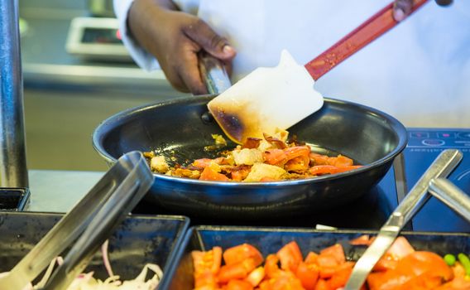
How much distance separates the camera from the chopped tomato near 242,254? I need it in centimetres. Roughly 65.4 centimetres from the viewpoint.
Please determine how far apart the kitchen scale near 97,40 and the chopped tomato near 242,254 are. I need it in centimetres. Just about 108.2 centimetres.
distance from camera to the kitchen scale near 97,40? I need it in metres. 1.680 metres, roughly.
